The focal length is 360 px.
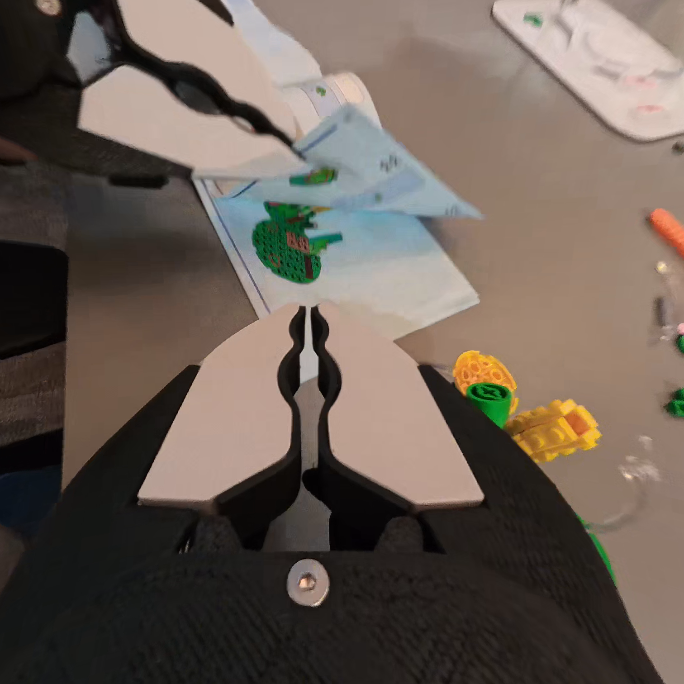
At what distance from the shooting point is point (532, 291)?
9.42 inches

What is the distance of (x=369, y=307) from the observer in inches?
8.22

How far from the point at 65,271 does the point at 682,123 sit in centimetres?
52.7

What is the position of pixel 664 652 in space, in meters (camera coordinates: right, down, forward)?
(0.132, 0.128, 0.168)

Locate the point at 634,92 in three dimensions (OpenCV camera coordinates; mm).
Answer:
(275, -238, 364)

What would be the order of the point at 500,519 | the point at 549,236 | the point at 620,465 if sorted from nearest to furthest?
1. the point at 500,519
2. the point at 620,465
3. the point at 549,236

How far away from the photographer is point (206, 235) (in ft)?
0.676

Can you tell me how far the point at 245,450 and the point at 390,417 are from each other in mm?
32

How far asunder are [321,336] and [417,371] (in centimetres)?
3.4

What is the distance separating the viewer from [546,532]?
0.209ft

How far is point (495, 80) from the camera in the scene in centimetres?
33.8

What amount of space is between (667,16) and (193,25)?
2.093 ft

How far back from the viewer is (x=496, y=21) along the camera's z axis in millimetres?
389

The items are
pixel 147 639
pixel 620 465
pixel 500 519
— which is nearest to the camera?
pixel 147 639

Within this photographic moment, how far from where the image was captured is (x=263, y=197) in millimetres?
212

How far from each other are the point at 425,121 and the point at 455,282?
0.154m

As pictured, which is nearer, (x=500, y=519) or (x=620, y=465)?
(x=500, y=519)

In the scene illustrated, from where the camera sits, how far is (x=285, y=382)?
9.6 centimetres

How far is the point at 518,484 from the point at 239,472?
0.052m

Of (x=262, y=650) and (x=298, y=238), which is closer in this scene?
(x=262, y=650)

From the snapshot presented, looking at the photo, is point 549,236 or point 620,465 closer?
point 620,465

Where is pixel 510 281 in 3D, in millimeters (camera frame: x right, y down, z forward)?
(105, -39, 239)

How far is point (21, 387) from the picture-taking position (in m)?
0.783
